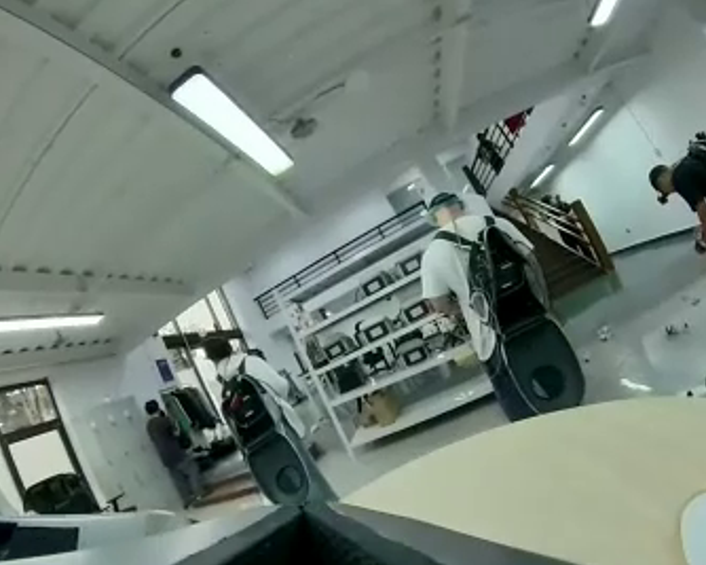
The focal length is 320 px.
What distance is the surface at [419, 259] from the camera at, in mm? around 3216mm
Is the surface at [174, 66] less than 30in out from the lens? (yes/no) no
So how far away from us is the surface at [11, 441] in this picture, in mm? around 2276mm
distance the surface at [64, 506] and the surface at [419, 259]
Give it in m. around 3.401m
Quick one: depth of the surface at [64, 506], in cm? around 102.5cm
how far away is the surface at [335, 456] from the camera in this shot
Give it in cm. around 330.9cm
